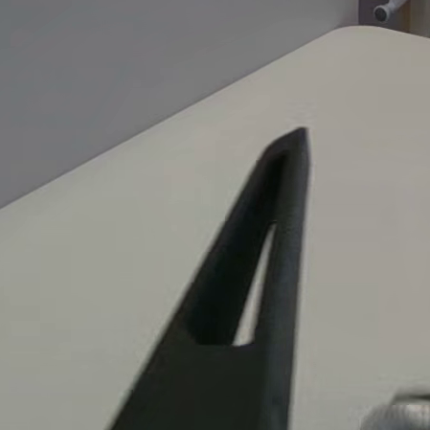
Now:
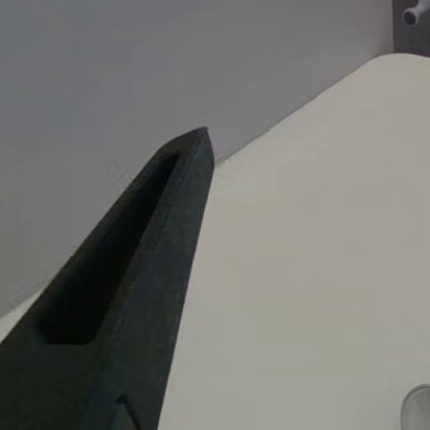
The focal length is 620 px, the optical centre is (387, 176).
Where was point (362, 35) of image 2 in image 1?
[326, 3]
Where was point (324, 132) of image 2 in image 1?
[279, 97]
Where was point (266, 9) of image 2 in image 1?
out of view
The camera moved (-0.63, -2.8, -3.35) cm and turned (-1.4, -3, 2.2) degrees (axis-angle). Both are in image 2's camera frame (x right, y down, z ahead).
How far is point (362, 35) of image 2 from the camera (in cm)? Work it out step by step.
In image 1: (326, 3)
Lens distortion: small
Corrected for the turn = (326, 3) rotated by (1.4, 3, -2.2) degrees = (351, -11)
Shift in y = -11 - 35 = -46 px
Pixels from centre = -11 - 176 = -187 px
Depth = (focal length * move down - pixels from centre * move ahead) / shift = (620 * (-2.8) - (-187) * (-3.35)) / (-46) = (-1736 - 626.45) / (-46) = -2362.45 / (-46) = 51.4 cm
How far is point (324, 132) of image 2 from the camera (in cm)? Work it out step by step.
In image 1: (279, 97)
Lens distortion: small
Corrected for the turn = (279, 97) rotated by (1.4, 3, -2.2) degrees = (309, 86)
Shift in y = 86 - 132 = -46 px
Pixels from centre = 86 - 176 = -90 px
Depth = (focal length * move down - pixels from centre * move ahead) / shift = (620 * (-2.8) - (-90) * (-3.35)) / (-46) = (-1736 - 301.5) / (-46) = -2037.5 / (-46) = 44.3 cm
